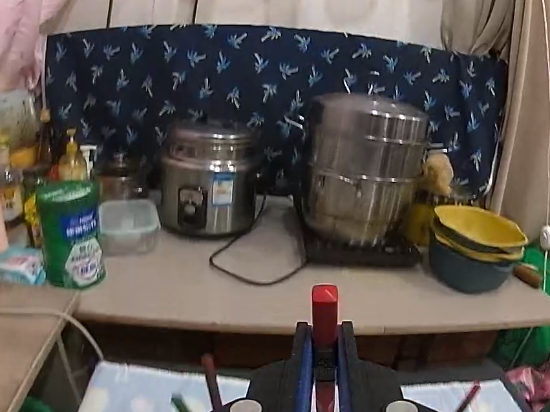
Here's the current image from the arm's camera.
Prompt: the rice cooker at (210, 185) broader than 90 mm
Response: yes

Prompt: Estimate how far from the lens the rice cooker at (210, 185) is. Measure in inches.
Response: It's roughly 33.9 in from the lens.

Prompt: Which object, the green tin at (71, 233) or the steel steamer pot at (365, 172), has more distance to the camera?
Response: Probably the steel steamer pot.

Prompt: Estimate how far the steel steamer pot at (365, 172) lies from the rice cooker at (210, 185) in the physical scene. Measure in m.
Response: Straight line: 0.343 m.

